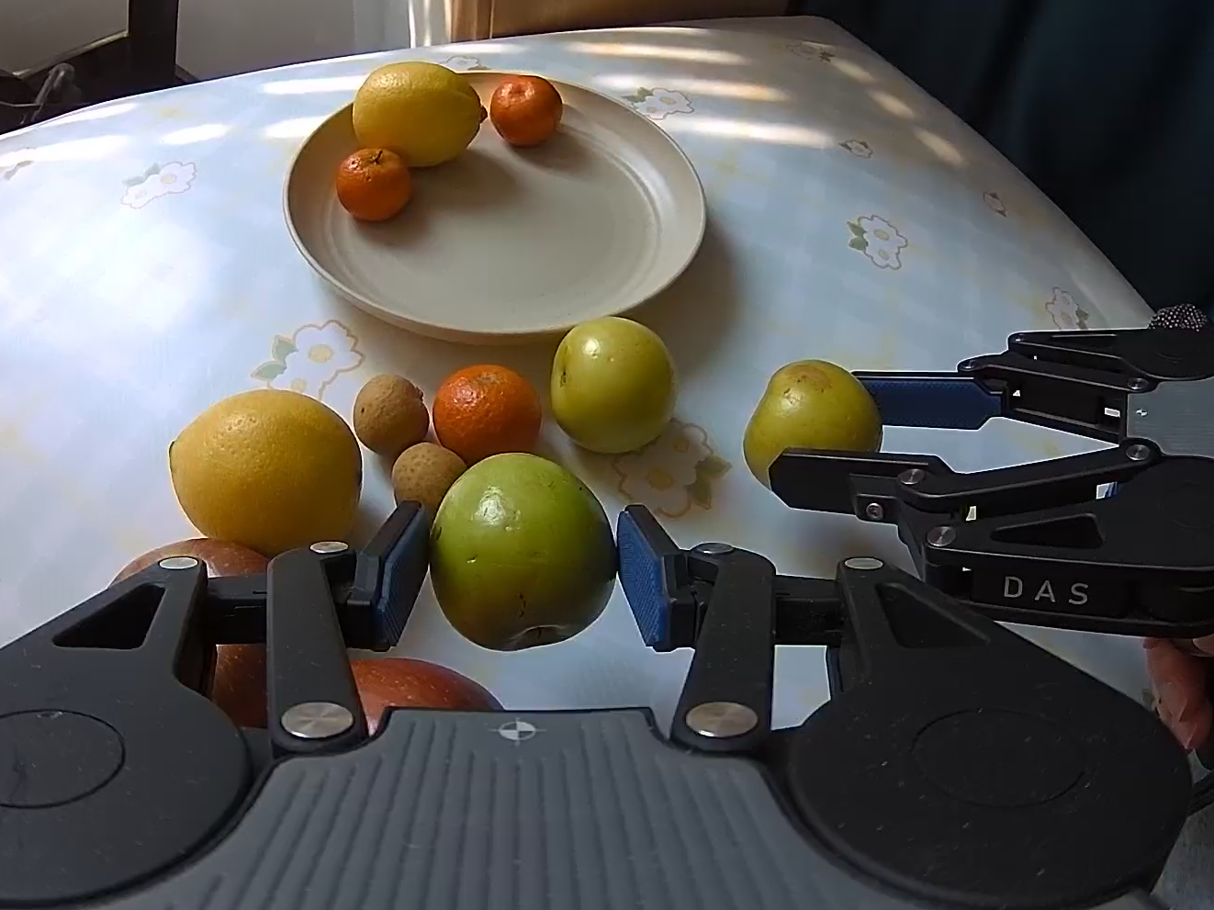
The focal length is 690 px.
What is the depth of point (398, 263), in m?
0.301
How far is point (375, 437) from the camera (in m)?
0.232
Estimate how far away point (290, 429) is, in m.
0.192
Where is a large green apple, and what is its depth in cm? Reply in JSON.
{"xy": [522, 552], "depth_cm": 13.6}
